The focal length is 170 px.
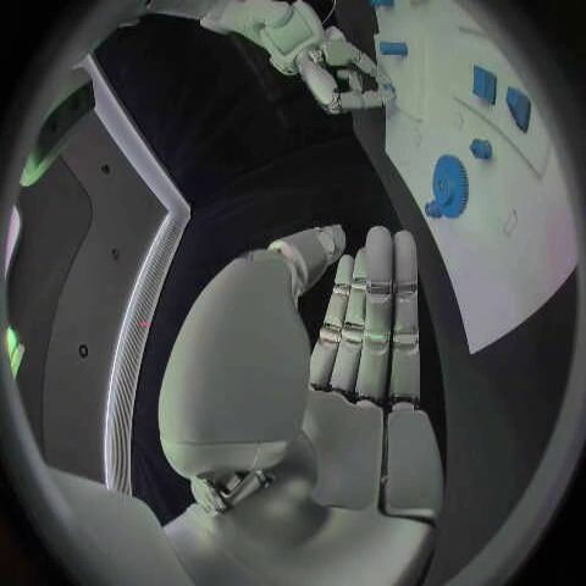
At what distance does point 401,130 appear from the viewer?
0.219 metres

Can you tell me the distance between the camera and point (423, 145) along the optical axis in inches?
6.59

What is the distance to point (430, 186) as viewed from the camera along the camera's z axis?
0.183m

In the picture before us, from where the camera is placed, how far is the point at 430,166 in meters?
0.167

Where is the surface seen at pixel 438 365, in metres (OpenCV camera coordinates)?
(0.261, 0.105, 0.225)

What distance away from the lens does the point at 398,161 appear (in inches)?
11.27

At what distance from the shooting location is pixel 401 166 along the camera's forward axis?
280mm

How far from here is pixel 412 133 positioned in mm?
185

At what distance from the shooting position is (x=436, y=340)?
0.241 m

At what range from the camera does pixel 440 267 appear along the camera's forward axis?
21.0 cm
